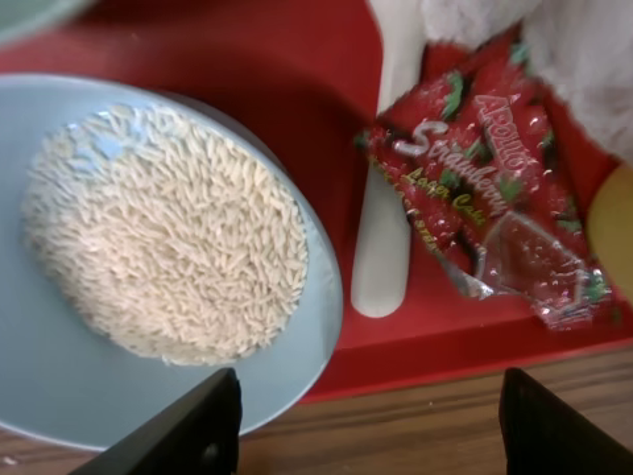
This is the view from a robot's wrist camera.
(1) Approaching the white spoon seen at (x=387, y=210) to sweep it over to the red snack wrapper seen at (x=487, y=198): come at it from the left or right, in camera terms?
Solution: left
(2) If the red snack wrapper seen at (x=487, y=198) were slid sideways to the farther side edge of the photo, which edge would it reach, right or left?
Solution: left
